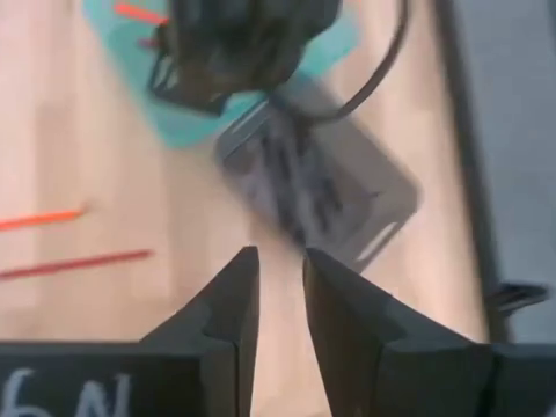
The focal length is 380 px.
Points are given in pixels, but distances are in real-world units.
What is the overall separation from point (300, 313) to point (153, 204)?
0.705 feet

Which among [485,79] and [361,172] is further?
[485,79]

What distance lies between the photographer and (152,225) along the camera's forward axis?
0.423 metres

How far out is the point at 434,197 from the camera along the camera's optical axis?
1.663 ft

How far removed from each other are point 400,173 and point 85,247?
0.355 meters

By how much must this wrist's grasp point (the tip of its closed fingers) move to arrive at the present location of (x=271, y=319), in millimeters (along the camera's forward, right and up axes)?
(332, -10, -111)

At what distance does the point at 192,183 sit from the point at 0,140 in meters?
0.219

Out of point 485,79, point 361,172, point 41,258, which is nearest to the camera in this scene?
point 41,258

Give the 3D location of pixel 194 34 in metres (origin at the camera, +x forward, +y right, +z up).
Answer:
(0.157, -0.036, 0.074)

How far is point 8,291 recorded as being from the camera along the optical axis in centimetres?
38.1

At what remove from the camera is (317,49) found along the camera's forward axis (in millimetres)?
485

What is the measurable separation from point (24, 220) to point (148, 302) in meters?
0.164

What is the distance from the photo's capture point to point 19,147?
40.0 cm

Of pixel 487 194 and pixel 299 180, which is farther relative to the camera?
pixel 487 194

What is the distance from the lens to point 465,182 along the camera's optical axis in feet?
1.707

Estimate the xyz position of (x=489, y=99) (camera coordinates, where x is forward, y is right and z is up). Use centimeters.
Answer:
(55.9, 30.0, 15.6)

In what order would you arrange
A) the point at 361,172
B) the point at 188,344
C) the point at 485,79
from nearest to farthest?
the point at 188,344 < the point at 361,172 < the point at 485,79

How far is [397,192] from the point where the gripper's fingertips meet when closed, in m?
0.334

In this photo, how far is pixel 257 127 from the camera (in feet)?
1.526

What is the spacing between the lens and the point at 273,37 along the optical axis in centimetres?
16.5

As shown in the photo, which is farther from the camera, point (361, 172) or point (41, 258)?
point (361, 172)

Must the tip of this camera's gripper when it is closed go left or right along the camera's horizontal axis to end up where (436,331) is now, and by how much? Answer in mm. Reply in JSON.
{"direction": "right", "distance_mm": 25}

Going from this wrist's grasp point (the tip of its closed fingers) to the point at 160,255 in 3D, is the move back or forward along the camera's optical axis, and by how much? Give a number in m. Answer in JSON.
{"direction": "forward", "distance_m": 0.311}

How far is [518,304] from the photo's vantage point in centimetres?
48.5

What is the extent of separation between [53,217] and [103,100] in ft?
0.481

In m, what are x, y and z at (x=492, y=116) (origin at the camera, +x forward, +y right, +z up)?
(0.555, 0.302, 0.130)

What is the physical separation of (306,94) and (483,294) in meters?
0.342
